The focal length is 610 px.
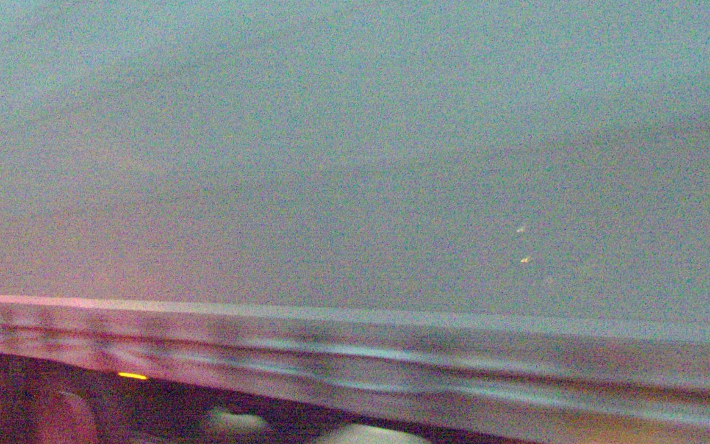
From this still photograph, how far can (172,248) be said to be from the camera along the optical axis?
9.67ft

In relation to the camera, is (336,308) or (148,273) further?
(148,273)

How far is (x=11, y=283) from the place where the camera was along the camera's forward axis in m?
3.86

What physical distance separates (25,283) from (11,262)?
24cm

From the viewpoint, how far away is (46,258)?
362 cm

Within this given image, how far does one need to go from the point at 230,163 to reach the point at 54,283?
1.72m

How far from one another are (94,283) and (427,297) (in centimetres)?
219

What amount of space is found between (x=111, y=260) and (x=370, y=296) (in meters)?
1.69

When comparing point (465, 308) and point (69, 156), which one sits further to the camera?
point (69, 156)

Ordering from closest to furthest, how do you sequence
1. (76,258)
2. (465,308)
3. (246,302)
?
(465,308), (246,302), (76,258)

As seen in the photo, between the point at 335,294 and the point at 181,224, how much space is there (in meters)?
1.06

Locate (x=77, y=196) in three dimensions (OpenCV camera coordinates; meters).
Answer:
(-1.59, -0.15, 3.34)

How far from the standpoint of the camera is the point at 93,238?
3340mm

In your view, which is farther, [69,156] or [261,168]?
[69,156]

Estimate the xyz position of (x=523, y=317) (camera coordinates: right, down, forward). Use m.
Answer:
(0.49, 0.28, 1.87)

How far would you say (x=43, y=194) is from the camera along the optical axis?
3.69 meters

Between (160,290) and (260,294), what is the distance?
66cm

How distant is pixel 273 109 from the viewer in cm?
258

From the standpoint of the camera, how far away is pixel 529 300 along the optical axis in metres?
1.85

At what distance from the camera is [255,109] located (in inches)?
103

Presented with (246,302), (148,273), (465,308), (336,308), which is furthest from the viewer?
(148,273)

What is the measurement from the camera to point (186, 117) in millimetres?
2898

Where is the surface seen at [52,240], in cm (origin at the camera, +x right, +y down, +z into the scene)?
(-189, 11, 361)
